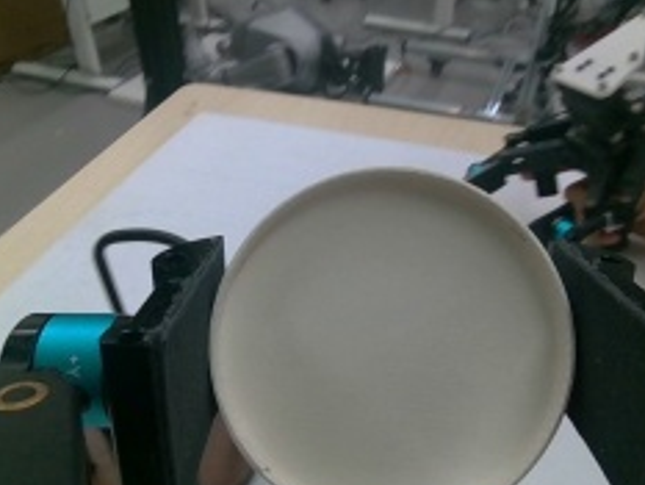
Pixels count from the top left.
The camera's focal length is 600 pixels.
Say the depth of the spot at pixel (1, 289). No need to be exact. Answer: 46 cm
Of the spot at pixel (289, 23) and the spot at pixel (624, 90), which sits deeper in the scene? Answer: the spot at pixel (289, 23)
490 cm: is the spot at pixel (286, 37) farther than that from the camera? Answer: no
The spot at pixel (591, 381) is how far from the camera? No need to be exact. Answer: 9 cm
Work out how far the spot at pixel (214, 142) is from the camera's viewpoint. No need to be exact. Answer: 64 cm
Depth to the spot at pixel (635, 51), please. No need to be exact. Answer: 40 cm
